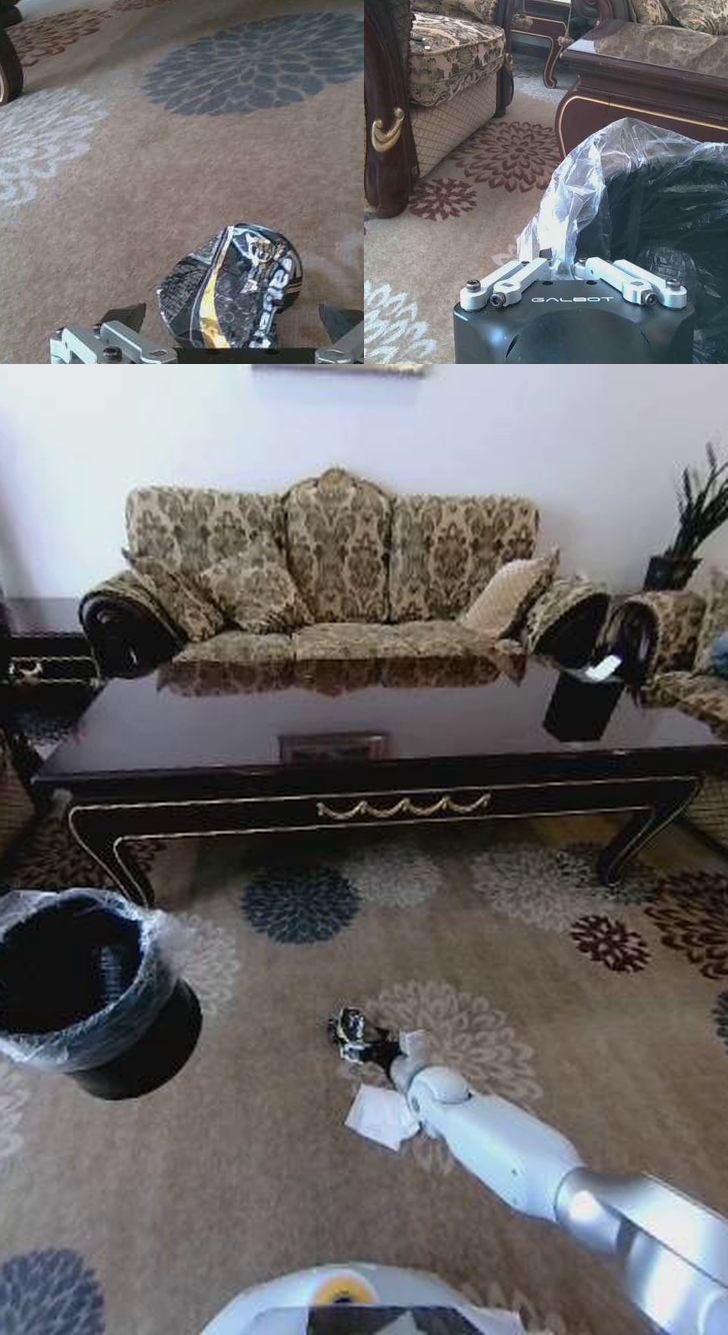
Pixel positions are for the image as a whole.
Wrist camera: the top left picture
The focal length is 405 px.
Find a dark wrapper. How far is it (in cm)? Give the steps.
Pixel: (233, 282)
Endpoints: (158, 285), (300, 285)
Span in the image = 300 − 158 = 142 px
Physical span ≈ 9.5 cm
Distance = focal length × physical span ÷ span in the image = 405 × 9.5 ÷ 142 = 27.1 cm
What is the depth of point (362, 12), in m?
0.665
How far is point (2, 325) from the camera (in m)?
0.327
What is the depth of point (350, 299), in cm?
27.0
